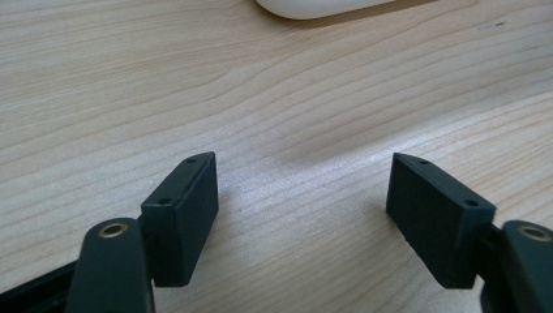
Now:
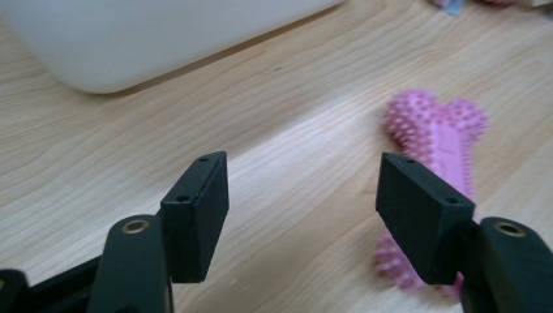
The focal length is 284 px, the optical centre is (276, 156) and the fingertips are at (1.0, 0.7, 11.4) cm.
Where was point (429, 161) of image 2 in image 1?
out of view
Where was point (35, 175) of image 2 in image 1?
[214, 98]
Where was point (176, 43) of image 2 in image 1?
out of view
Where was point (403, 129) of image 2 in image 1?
out of view
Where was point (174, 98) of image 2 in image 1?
[370, 39]
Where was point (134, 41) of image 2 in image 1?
out of view
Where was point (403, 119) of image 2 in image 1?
out of view
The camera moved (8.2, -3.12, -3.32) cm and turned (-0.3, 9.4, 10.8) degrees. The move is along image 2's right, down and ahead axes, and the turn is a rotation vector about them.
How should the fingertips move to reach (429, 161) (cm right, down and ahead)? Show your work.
In image 1: out of view, so can't triangulate
Depth by eye ≈ 15.1 cm
Right of the camera = (x − centre x) × depth / focal length = (429 − 276) × 15.1 / 284 = 8.1 cm
Down from the camera = (y − centre y) × depth / focal length = (161 − 156) × 15.1 / 284 = 0.3 cm
Offset = (right, down, depth) − fingertips = (8.1, 0.3, 15.1) − (1.0, 0.7, 11.4) = (7.1, -0.4, 3.7) cm
Between the fingers? no
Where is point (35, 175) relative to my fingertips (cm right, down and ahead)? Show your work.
In image 1: (214, 98)
Lens distortion: small
Corrected for the turn = (214, 98) rotated by (0.3, -9.4, -10.8) degrees = (152, 111)
Shift in x = 152 − 35 = 117 px
Pixels from centre = 152 − 276 = -124 px
Depth = (focal length × move right − pixels from centre × move ahead) / shift = (284 × 8.2 − (-124) × (-3.32)) / 117 = (2328.8 − 411.68) / 117 = 1917.12 / 117 = 16.4 cm
Right of the camera ≈ -14.1 cm
Down from the camera ≈ 1.1 cm
Offset = (right, down, depth) − fingertips = (-14.1, 1.1, 16.4) − (1.0, 0.7, 11.4) = (-15.1, 0.4, 5.0) cm
Between the fingers? no
